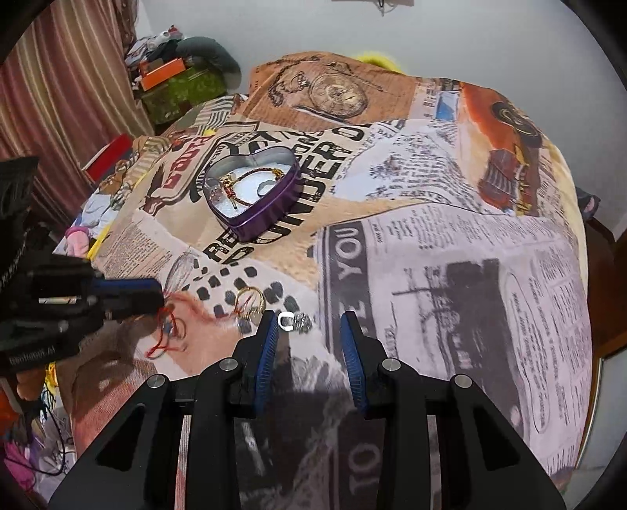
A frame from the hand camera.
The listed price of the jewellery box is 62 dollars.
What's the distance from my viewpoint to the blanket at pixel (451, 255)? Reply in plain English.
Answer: Roughly 15.0 cm.
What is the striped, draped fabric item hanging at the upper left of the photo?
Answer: A curtain
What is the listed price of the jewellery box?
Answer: 62 dollars
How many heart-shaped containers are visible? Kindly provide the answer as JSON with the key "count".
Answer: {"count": 1}
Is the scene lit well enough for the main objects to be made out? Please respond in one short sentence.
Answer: Yes, the scene is lit well enough for the main objects to be made out.
